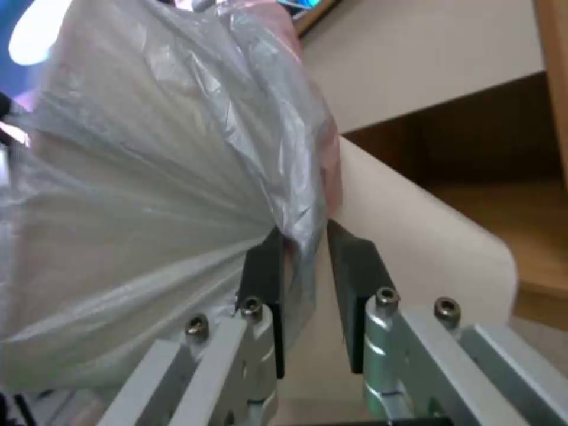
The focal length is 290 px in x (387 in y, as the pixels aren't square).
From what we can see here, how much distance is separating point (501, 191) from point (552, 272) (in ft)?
0.546

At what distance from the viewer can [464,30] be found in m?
0.326

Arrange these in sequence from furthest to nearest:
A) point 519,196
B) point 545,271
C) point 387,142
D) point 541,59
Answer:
point 387,142, point 519,196, point 545,271, point 541,59

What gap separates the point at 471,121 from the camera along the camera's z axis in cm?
66.3

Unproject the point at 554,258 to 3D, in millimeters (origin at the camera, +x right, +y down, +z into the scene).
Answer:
(359, 42, 377)

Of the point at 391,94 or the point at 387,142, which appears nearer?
the point at 391,94

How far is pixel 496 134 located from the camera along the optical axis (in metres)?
0.628

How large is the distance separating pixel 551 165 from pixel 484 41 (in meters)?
0.289

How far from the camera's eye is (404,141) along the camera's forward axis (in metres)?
0.735

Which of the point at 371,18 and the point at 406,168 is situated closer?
the point at 371,18

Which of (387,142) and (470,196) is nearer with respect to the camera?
(470,196)

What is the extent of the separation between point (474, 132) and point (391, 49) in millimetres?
400

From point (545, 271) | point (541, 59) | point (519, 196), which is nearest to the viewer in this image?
point (541, 59)

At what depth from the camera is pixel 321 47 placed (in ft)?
1.595

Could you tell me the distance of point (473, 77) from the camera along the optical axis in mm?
344

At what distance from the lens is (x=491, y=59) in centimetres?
32.2

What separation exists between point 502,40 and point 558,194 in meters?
0.252

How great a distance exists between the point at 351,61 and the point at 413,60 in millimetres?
102

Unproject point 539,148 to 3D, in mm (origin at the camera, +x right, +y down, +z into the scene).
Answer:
(470, -94, 522)

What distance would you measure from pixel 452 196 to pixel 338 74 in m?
0.305

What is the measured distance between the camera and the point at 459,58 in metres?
0.344

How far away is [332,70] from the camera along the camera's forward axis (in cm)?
49.3

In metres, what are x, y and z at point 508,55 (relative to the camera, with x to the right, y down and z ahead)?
(0.244, -0.131, 0.309)
